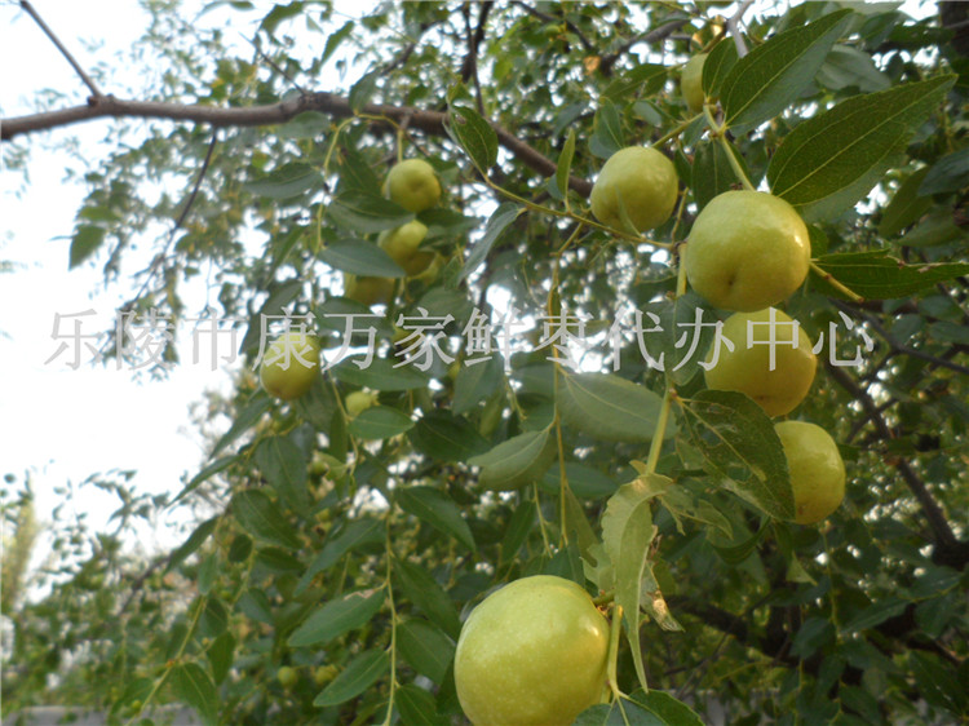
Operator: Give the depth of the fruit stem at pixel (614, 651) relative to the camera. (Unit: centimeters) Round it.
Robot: The range from the camera to the fruit stem at pixel (614, 651) is 20 centimeters.
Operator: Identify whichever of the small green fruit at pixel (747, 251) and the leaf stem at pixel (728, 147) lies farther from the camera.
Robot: Between the small green fruit at pixel (747, 251) and the leaf stem at pixel (728, 147), the greater distance from the camera belongs to the leaf stem.
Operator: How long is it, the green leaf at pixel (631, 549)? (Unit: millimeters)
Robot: The true length of the green leaf at pixel (631, 549), not its pixel size, is 40 millimeters.
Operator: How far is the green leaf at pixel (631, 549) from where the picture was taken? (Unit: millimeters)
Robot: The green leaf at pixel (631, 549) appears at a camera distance of 190 millimeters.
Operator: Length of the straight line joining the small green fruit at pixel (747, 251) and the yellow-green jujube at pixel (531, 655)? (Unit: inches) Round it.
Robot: The straight-line distance between the small green fruit at pixel (747, 251) and the yellow-green jujube at pixel (531, 655) is 4 inches.
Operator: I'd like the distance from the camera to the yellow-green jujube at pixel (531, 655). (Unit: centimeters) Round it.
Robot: In camera coordinates, the yellow-green jujube at pixel (531, 655) has a depth of 20 centimeters.
